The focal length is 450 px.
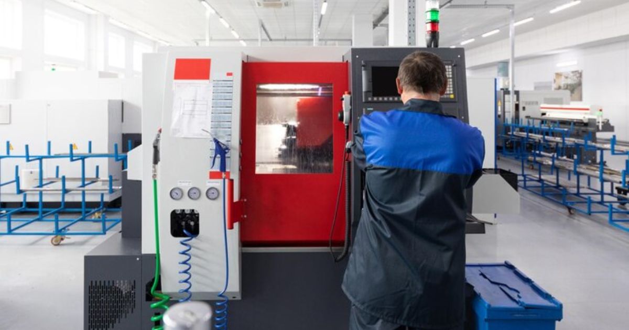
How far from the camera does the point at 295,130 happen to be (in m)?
2.07

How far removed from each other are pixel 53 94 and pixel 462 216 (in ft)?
22.9

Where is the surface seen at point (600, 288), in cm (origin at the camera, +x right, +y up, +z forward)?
(233, -100, 364)

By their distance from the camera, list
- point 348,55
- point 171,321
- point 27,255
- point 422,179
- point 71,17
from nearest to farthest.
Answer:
point 171,321
point 422,179
point 348,55
point 27,255
point 71,17

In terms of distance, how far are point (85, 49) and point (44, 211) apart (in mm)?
7000

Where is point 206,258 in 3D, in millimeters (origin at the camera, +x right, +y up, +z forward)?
(-467, -406, 1943)

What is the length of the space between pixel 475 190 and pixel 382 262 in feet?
2.49

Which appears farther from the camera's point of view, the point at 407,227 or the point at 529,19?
the point at 529,19

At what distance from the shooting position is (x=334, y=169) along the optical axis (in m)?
2.04

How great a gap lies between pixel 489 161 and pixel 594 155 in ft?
13.4

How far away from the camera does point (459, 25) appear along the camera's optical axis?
504 inches

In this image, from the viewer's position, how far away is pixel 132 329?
6.97 ft

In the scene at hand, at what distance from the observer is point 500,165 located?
421 inches

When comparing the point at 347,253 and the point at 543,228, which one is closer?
the point at 347,253

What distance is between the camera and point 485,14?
11367 millimetres

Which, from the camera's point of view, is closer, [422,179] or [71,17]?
[422,179]

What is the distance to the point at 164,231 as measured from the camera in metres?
1.94

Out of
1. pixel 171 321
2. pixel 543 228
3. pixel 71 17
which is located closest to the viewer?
pixel 171 321

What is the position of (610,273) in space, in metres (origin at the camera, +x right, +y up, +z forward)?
(2.64, -0.96, 3.99)

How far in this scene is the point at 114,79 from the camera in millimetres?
6578

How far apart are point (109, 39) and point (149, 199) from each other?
41.4 ft

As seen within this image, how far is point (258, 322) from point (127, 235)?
0.83 m

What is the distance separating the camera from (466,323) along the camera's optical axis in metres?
2.04
